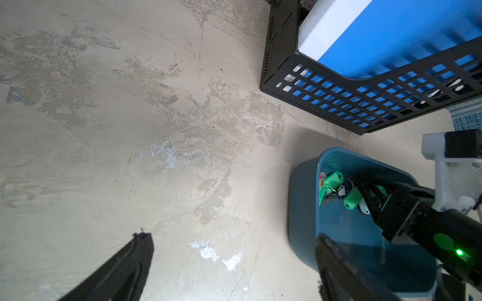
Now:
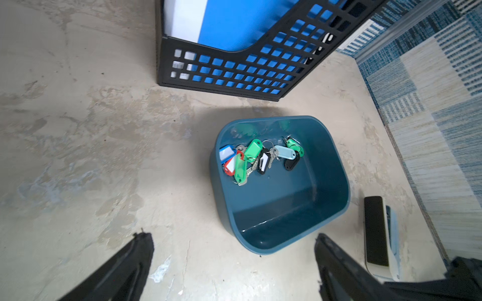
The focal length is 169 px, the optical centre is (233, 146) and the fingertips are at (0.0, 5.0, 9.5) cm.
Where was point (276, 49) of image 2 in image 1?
[393, 87]
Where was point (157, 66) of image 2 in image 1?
[266, 74]
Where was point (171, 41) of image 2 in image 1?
[299, 57]
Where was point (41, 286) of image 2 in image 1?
[151, 233]
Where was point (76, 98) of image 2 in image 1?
[199, 85]
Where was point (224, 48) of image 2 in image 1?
[341, 74]
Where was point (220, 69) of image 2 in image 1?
[324, 91]
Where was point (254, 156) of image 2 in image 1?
[332, 188]
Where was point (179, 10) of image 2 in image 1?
[316, 31]
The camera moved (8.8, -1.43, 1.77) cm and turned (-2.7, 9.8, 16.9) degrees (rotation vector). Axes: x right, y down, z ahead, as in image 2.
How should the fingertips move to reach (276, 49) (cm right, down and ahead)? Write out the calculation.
Match in image 1: (393, 87)
Lens distortion: small
Corrected for the turn = (393, 87) rotated by (2.7, -9.8, -16.9) degrees = (327, 50)
Shift in x = 327 - 276 = 51 px
Pixels from centre = 327 - 233 = 94 px
Depth = (focal length * move right - pixels from centre * move ahead) / shift = (169 * 8.8 - 94 * 1.77) / 51 = (1487.2 - 166.38) / 51 = 1320.82 / 51 = 25.9 cm
Right of the camera ≈ 6.5 cm
Down from the camera ≈ -13.9 cm
From the fingertips = (right, down, depth) - fingertips = (6.5, -13.9, 25.9) - (0.0, 5.0, 9.5) = (6.5, -18.9, 16.4) cm
Between the fingers? no
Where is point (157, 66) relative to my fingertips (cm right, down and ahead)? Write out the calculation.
Match in image 1: (266, 74)
Lens distortion: small
Corrected for the turn = (266, 74) rotated by (2.7, -9.8, -16.9) degrees = (214, 63)
Shift in x = 214 - 157 = 57 px
Pixels from centre = 214 - 233 = -19 px
Depth = (focal length * move right - pixels from centre * move ahead) / shift = (169 * 8.8 - (-19) * 1.77) / 57 = (1487.2 - (-33.63)) / 57 = 1520.83 / 57 = 26.7 cm
Right of the camera ≈ -12.0 cm
Down from the camera ≈ -11.8 cm
From the fingertips = (right, down, depth) - fingertips = (-12.0, -11.8, 26.7) - (0.0, 5.0, 9.5) = (-12.0, -16.8, 17.2) cm
Between the fingers? no
